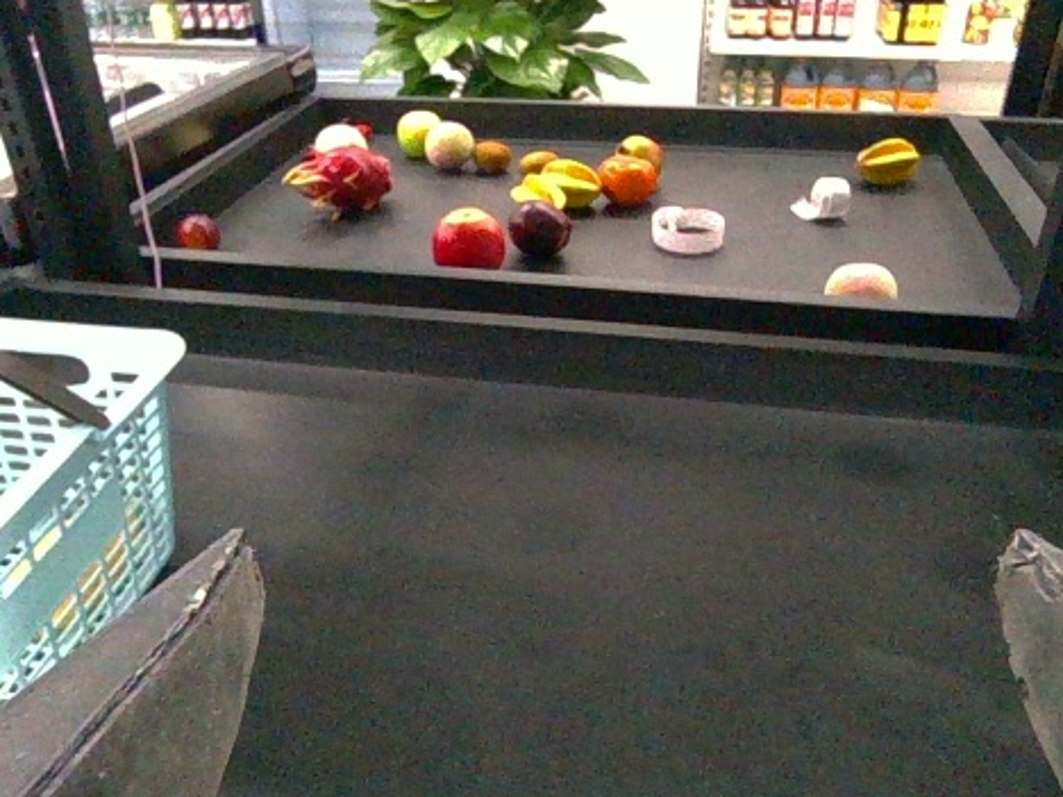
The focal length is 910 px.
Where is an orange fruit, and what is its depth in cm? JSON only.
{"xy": [628, 178], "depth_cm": 130.7}
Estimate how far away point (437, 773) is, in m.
0.560
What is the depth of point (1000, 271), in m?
1.122
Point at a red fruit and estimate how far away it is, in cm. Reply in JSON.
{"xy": [344, 180], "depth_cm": 126.7}
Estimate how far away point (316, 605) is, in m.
0.681
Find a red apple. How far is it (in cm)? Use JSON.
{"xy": [466, 237], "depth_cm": 111.1}
